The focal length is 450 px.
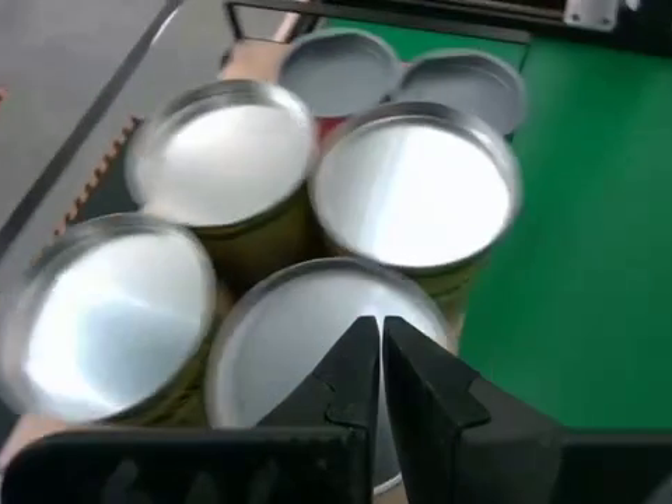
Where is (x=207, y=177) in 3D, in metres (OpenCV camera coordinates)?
(-0.043, -0.025, 0.154)

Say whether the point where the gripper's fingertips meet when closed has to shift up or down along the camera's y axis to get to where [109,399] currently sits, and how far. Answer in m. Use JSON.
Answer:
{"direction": "down", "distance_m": 0.020}

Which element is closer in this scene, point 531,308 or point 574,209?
point 531,308

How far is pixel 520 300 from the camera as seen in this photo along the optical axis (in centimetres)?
37.8

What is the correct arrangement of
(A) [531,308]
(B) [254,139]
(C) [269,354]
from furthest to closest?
1. (A) [531,308]
2. (B) [254,139]
3. (C) [269,354]

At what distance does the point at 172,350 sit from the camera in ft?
0.414

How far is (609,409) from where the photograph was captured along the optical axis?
335 mm

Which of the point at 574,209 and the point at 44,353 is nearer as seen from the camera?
the point at 44,353

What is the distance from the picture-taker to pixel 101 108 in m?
1.667

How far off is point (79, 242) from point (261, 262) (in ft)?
0.194

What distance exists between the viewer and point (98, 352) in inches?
5.07

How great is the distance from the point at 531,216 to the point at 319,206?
1.061 ft

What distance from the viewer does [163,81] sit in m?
1.706

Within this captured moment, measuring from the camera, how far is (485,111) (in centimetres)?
21.4

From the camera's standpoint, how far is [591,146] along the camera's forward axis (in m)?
0.440

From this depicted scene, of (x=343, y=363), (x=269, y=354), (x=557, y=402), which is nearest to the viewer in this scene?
(x=343, y=363)

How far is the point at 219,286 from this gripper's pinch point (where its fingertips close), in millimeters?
60

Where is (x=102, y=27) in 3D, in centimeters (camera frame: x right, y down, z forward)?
(-96.6, -93.1, 187.6)

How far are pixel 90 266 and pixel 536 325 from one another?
33.5 centimetres

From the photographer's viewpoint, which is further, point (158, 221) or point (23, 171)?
point (23, 171)

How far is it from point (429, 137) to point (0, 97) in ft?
6.989

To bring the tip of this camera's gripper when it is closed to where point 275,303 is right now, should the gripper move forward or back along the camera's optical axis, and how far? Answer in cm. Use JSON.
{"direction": "forward", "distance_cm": 2.4}

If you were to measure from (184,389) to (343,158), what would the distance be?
0.089m

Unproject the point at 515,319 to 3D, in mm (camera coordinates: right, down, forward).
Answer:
(148, 56, 371)

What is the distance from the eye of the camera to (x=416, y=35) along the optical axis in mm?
525

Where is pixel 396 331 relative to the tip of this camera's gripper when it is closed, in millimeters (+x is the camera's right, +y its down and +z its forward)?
(2, -4, -15)

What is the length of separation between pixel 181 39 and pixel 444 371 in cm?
203.3
